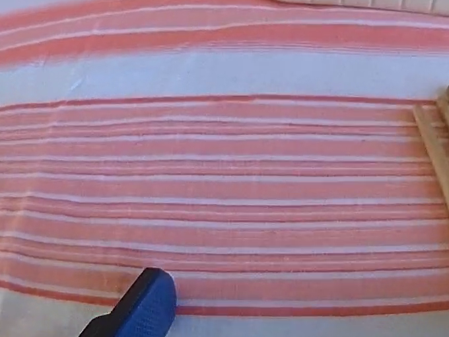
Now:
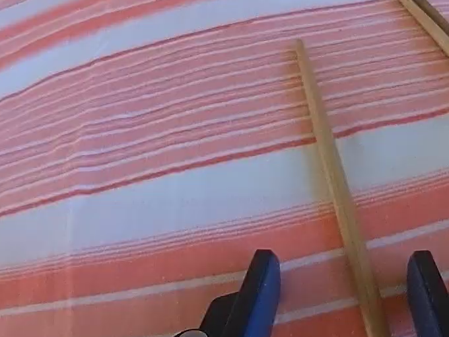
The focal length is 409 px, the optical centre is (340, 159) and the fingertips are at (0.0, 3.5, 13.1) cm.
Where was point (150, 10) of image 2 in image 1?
[140, 45]
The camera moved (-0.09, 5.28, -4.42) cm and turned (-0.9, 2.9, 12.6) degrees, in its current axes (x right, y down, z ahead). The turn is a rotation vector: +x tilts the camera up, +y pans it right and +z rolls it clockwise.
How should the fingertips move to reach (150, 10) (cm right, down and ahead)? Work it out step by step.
Match in image 1: (140, 45)
Lens distortion: too large to triangulate
Depth by eye ≈ 20.6 cm
Right of the camera ≈ -10.9 cm
Down from the camera ≈ -8.6 cm
From the fingertips = (right, down, depth) - fingertips = (-10.9, -8.6, 20.6) - (0.0, 3.5, 13.1) = (-10.9, -12.1, 7.5) cm
Is that point where the fingertips would close? no
